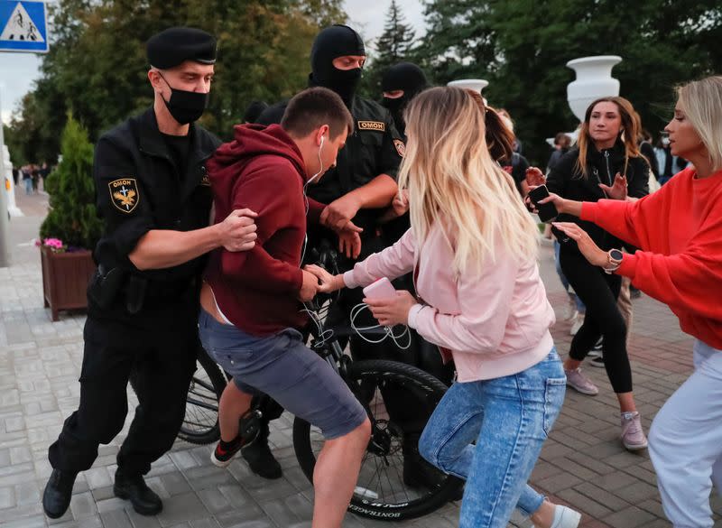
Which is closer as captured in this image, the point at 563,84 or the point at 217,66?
the point at 217,66

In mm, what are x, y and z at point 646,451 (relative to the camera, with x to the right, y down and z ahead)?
(1640, 1078, 3910)

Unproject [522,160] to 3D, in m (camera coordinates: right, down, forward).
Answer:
(1.78, -1.15, 7.54)

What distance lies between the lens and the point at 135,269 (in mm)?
2777

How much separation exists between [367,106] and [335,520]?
2.13 m

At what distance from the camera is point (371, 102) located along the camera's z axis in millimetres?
3754

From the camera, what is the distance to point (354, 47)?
3.51m

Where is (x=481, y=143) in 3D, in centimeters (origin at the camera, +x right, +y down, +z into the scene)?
(39, -39, 221)

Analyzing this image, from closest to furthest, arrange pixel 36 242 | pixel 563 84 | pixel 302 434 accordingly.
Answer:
1. pixel 302 434
2. pixel 36 242
3. pixel 563 84

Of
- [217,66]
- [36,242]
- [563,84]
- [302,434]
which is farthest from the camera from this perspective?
[563,84]

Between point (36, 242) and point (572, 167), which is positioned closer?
point (572, 167)

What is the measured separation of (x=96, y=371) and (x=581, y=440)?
2.79 metres

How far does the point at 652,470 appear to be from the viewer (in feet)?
12.2

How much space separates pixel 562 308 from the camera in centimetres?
733

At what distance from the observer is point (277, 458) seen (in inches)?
152

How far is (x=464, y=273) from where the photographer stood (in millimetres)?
2090

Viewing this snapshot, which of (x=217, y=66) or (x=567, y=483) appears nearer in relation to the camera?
(x=567, y=483)

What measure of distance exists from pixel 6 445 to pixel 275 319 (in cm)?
243

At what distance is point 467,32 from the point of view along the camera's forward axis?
151 feet

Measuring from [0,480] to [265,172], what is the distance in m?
2.47

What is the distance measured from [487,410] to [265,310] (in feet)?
2.98

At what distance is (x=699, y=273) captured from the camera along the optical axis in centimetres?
238

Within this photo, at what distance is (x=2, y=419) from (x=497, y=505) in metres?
3.57
